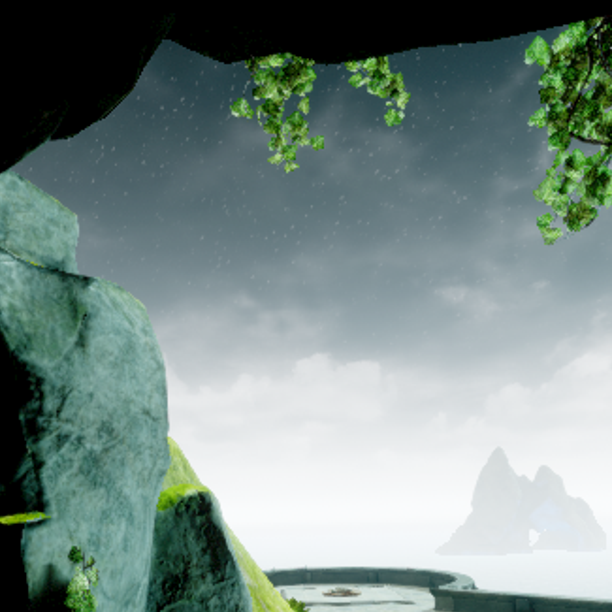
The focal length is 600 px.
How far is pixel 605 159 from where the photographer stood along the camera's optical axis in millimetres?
4442

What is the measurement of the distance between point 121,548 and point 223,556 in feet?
4.38

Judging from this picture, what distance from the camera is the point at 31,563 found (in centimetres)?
325

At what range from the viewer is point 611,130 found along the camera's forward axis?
4.39 metres

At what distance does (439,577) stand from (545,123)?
1159 inches

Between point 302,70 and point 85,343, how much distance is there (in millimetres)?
2727

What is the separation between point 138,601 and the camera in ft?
13.9

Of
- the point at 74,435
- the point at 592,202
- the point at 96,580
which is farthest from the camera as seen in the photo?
the point at 592,202

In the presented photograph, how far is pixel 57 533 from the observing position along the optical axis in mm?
3499

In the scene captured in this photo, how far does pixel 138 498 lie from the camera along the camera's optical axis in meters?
4.46

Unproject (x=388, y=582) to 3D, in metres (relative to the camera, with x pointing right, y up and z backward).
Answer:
(4.60, -15.58, -31.88)

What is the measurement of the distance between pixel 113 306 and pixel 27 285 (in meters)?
0.71

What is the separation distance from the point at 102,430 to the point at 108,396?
0.27m

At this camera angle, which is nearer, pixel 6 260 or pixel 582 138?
pixel 6 260

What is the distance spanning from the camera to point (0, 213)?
16.0 feet

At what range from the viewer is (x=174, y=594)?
4.72 metres

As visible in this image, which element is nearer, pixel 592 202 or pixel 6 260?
pixel 6 260

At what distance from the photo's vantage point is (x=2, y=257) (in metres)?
4.02

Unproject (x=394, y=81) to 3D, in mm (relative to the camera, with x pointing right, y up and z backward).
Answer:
(633, 1607, -4947)

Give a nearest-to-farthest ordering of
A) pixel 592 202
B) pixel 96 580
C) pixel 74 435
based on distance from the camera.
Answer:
pixel 96 580, pixel 74 435, pixel 592 202

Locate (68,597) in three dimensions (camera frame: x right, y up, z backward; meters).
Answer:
(-1.43, -1.75, -3.28)

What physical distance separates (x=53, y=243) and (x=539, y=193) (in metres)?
3.95

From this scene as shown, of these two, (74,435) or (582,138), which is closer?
(74,435)
